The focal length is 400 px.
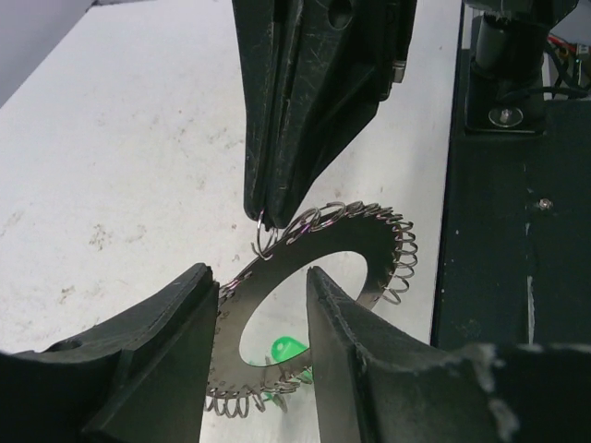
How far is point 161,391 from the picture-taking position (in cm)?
7.9

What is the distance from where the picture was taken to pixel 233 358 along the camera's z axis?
7.41 inches

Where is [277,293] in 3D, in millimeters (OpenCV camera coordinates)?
(-16, 63, 353)

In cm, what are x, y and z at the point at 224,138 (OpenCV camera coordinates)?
(-8.7, -10.0, 48.3)

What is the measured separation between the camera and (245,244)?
1.276 ft

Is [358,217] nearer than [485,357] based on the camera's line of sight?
No

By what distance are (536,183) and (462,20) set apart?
27.6 cm

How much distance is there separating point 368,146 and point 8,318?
1.371 ft

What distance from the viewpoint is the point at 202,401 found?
119 millimetres

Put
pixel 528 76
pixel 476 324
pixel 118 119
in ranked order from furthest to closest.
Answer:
pixel 118 119 → pixel 528 76 → pixel 476 324

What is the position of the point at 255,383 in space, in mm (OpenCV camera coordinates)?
(-21, 85, 208)

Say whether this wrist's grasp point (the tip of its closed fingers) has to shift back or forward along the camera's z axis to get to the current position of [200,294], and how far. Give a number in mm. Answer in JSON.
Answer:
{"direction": "back", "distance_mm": 31}

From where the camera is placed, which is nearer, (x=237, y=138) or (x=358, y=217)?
(x=358, y=217)

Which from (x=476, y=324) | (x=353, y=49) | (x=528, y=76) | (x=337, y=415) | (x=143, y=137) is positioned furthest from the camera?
(x=143, y=137)

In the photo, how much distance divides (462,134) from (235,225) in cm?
24.8

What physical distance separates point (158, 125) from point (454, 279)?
408 millimetres

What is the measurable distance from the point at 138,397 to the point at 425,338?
27.8cm

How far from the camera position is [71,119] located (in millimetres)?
578

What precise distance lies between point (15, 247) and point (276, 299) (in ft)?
1.09

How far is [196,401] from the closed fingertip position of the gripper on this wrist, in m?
0.05

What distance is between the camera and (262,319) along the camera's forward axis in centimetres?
34.1

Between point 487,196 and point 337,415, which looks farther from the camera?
point 487,196

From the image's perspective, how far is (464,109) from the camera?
431mm

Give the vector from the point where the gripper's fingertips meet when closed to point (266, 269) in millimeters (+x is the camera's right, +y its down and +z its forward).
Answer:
(2, 2, 20)

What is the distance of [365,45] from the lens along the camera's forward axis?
160mm

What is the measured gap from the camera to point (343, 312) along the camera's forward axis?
0.10m

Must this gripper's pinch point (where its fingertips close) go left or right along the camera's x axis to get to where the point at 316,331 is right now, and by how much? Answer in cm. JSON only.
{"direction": "right", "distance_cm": 2.0}
